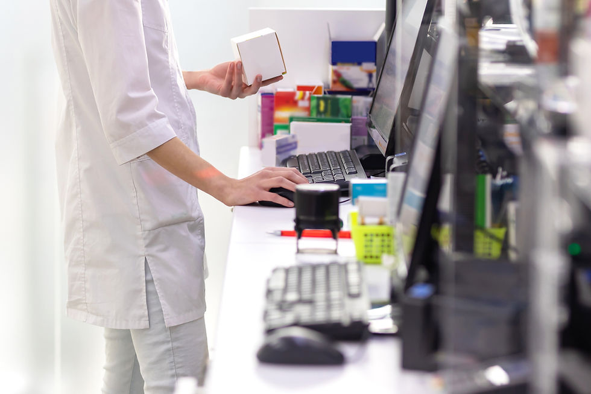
Q: wondering how long the black computer mouse at (299, 347) is
(Unit: m) A rough figure will do.
A: 0.1 meters
Q: Out of the red pen at (312, 233) and the black keyboard at (319, 298), which is closer in?
1) the black keyboard 2) the red pen
A: 1)
